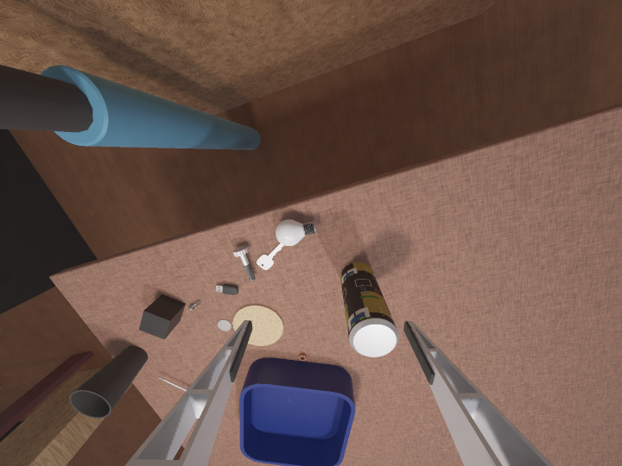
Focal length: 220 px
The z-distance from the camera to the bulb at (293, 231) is 30.4 cm.
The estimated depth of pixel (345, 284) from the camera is 31.6 cm.
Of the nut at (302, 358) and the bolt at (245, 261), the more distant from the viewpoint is the nut.
